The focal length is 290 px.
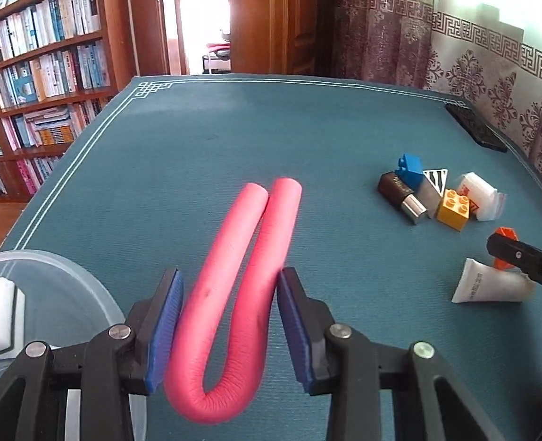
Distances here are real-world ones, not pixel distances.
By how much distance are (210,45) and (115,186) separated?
2.874 metres

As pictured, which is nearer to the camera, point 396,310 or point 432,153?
point 396,310

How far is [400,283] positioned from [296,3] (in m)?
0.783

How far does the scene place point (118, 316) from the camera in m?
0.142

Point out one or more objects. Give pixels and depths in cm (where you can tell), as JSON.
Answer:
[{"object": "table", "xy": [211, 144], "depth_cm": 33.2}, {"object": "folded pink foam tube", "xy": [244, 281], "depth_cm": 11.3}, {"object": "clear plastic container", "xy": [54, 304]}]

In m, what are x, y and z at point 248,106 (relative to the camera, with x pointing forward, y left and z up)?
(0.415, 0.031, 0.173)

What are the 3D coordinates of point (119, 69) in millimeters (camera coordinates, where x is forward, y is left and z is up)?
(903, 574, 586)

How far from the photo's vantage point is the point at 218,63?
2.572m

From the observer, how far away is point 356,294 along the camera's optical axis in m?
0.203

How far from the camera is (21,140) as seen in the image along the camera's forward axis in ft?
3.433

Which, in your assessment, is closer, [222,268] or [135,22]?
[222,268]

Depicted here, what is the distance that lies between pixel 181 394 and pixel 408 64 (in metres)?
0.742

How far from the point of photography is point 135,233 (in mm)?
230

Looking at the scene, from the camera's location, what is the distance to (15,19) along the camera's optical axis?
0.644 meters

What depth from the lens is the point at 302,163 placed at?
31.4cm

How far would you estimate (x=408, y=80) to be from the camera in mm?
590

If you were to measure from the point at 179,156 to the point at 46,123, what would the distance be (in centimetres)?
123.3

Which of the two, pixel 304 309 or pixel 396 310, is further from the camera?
pixel 396 310
